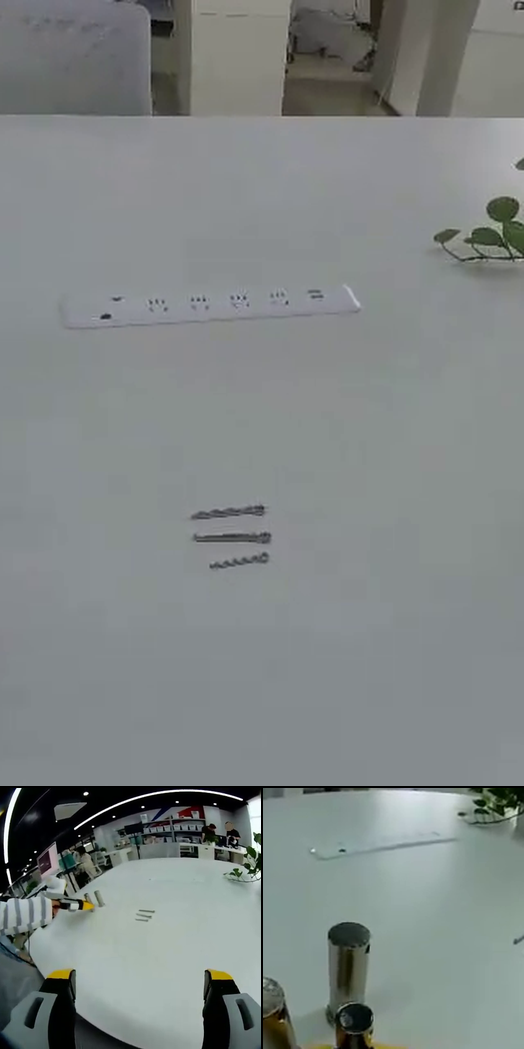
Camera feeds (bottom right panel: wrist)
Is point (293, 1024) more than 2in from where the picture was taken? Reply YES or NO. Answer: YES
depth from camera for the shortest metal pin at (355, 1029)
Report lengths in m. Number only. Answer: 0.086
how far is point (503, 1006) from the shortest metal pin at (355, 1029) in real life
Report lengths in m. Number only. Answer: 0.134
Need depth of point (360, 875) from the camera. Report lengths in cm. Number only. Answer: 31.7
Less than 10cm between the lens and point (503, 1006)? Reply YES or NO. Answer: NO
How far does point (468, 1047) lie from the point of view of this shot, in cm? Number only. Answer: 14.7
